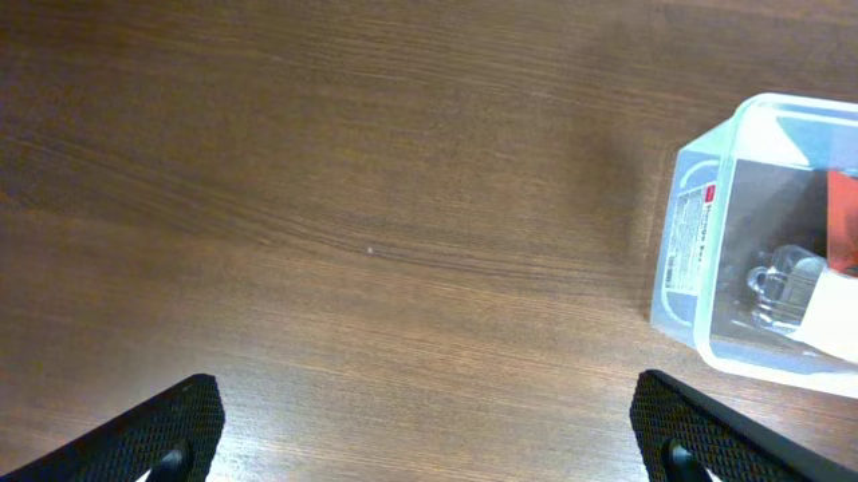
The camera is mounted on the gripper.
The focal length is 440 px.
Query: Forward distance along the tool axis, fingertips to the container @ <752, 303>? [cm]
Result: 24.1 cm
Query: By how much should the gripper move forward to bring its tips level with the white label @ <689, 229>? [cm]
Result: 21.8 cm
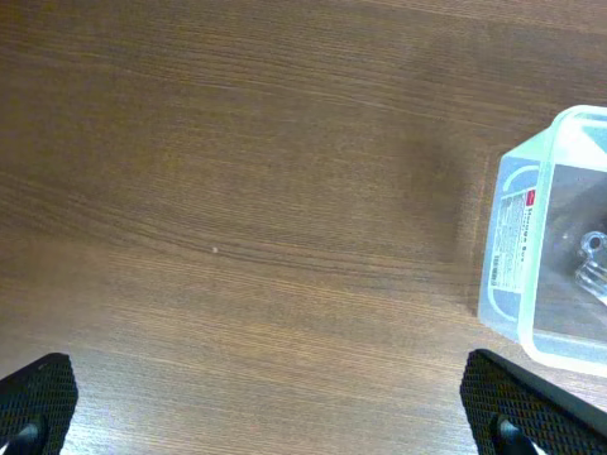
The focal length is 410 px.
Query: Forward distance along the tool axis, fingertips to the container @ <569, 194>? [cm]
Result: 28.6 cm
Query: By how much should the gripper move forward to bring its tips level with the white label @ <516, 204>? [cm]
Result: 23.0 cm
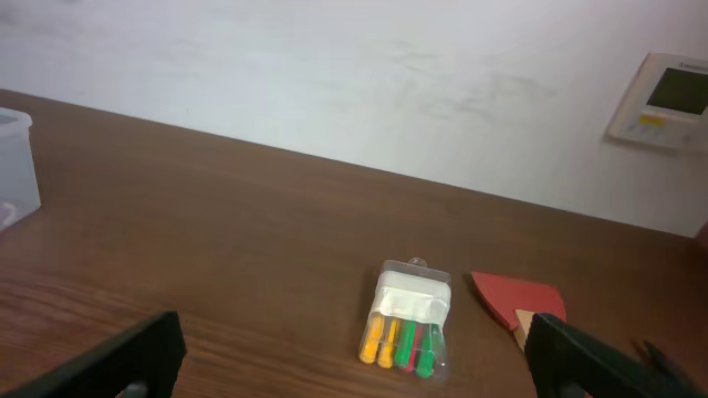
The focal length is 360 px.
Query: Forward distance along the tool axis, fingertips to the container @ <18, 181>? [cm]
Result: 24.3 cm
